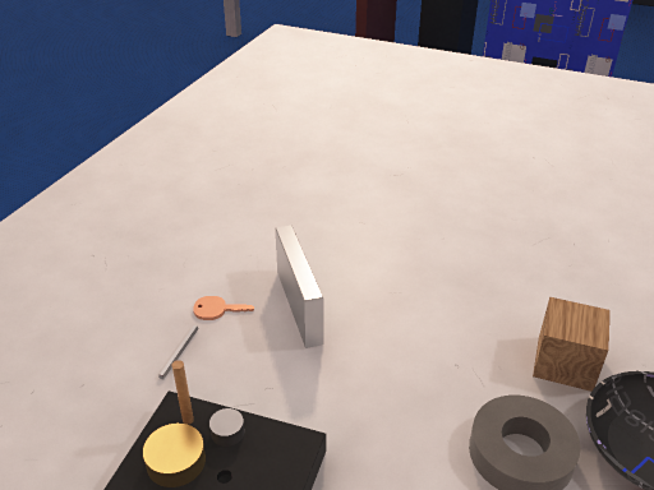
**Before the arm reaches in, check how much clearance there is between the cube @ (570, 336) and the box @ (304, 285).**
16.4 centimeters

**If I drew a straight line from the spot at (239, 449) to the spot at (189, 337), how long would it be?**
13.1 centimeters

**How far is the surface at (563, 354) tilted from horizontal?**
90 degrees

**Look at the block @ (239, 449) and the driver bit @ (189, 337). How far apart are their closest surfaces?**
3.0 centimeters

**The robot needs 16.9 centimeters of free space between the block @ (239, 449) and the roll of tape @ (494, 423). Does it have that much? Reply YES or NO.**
NO

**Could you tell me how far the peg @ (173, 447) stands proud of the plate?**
1.5 centimeters

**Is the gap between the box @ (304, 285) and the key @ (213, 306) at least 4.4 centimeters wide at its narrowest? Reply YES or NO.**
NO

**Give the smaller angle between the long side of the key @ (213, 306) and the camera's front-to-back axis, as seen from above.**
89 degrees

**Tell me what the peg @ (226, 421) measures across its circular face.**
2.2 centimeters

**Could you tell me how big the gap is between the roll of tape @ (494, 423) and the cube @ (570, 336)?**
3.8 centimeters

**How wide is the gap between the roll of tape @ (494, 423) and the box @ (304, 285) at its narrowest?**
13.5 centimeters

